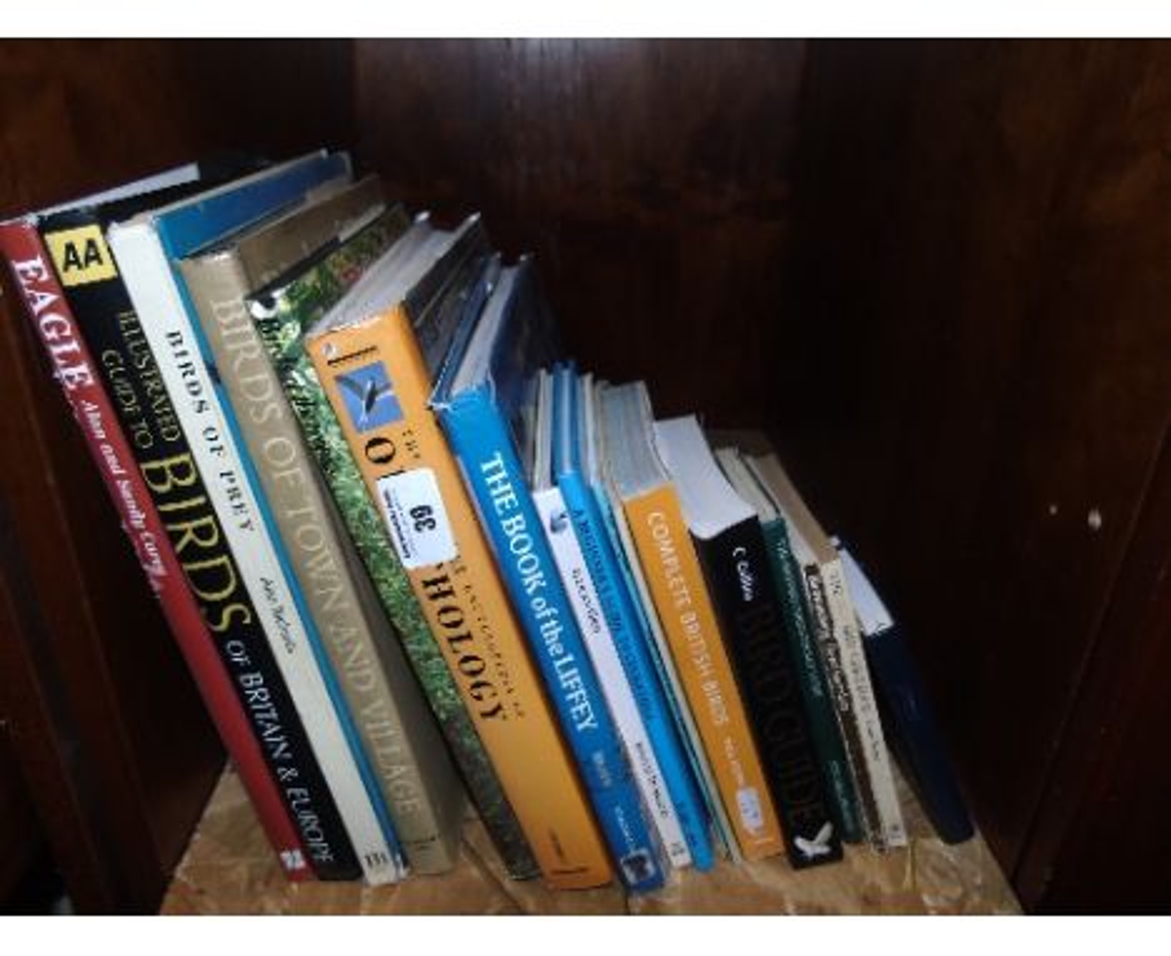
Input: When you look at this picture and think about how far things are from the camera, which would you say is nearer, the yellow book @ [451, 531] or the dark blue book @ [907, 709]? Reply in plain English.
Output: The yellow book is nearer.
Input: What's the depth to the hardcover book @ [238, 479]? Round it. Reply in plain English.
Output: Approximately 44 centimeters.
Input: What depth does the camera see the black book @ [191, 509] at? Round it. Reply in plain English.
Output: 44 centimeters or so.
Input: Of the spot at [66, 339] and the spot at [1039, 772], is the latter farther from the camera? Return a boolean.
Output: true
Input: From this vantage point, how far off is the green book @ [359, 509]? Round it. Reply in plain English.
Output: Somewhere near 45 centimeters.
